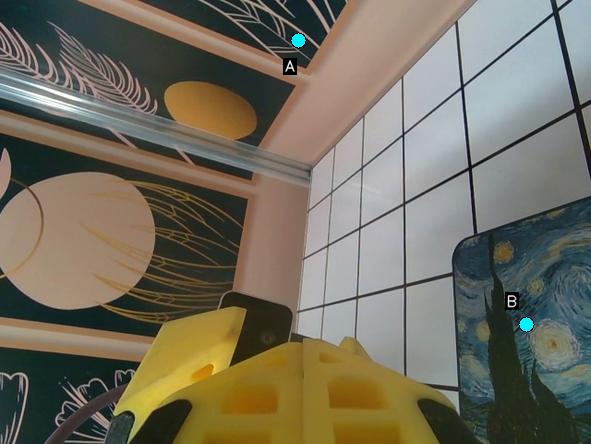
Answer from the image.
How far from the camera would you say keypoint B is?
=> 18.7 centimeters
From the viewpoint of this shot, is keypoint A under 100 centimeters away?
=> yep
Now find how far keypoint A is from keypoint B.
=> 48.0 centimeters
